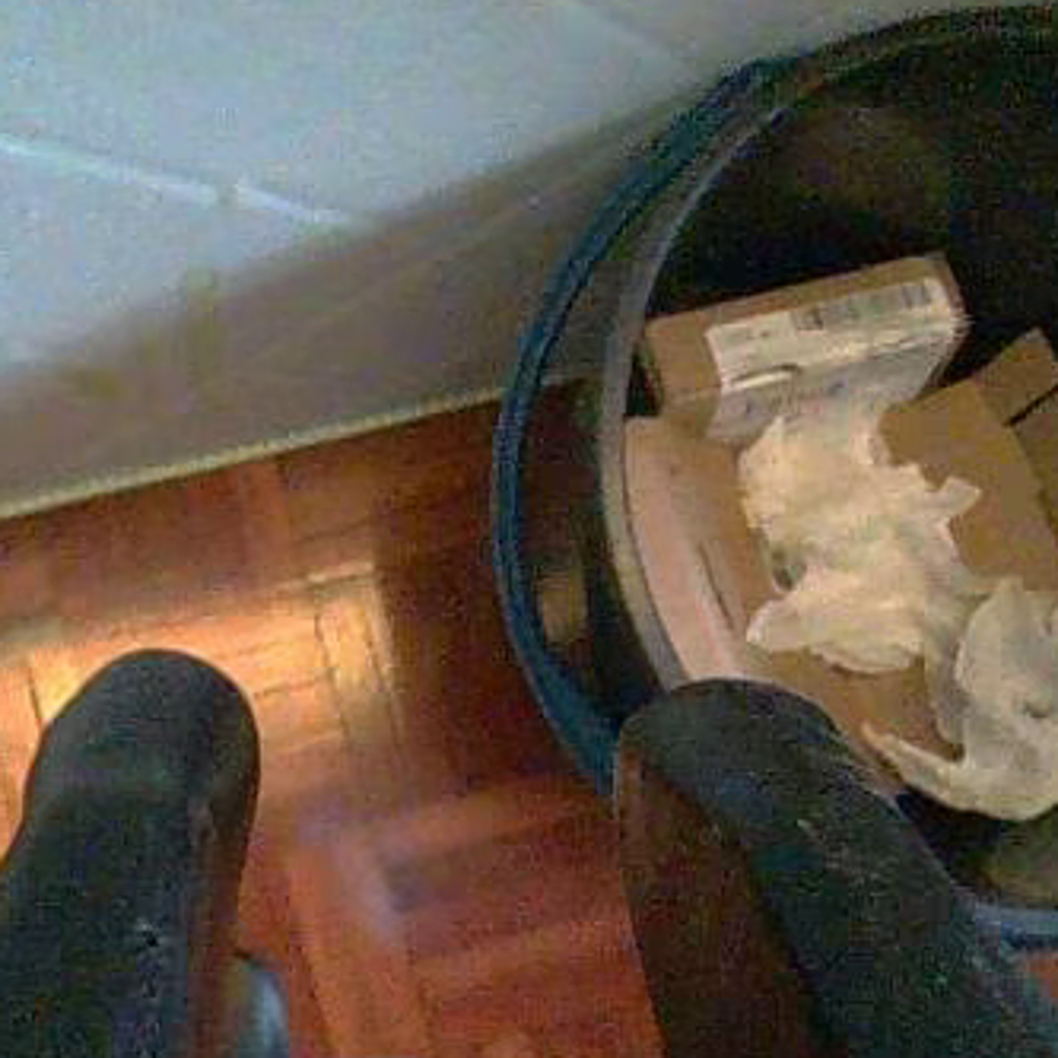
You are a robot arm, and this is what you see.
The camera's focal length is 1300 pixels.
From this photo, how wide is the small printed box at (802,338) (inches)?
Approx. 1.8 in
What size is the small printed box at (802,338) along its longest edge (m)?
Approx. 0.122 m
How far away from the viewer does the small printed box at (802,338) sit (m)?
Approx. 0.501 m
